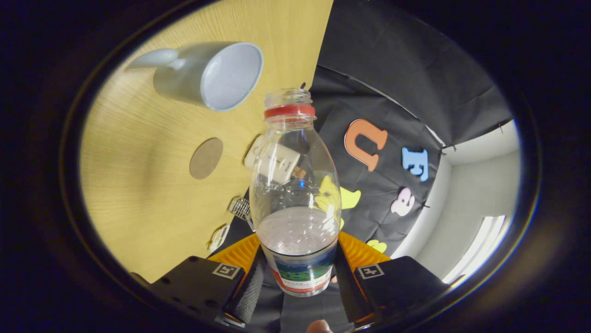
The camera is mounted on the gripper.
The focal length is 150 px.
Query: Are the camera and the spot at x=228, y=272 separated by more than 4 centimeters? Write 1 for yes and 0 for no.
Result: 1
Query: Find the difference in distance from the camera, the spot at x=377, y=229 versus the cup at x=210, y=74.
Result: 90.7 centimeters
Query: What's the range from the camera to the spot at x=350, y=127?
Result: 91.2 centimeters
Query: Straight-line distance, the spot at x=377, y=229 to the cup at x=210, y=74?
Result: 127.1 centimeters
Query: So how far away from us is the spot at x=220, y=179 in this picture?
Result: 44.7 centimeters
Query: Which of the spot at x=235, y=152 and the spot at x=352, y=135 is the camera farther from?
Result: the spot at x=352, y=135
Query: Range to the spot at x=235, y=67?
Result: 9.2 centimeters
